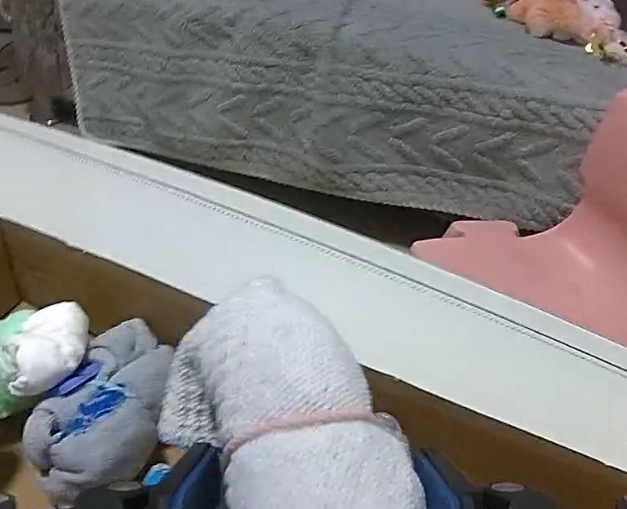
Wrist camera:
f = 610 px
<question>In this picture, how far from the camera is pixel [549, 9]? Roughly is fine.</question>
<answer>879 millimetres</answer>
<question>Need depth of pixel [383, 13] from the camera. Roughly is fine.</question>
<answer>897 millimetres</answer>
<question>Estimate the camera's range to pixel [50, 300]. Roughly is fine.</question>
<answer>236 millimetres</answer>
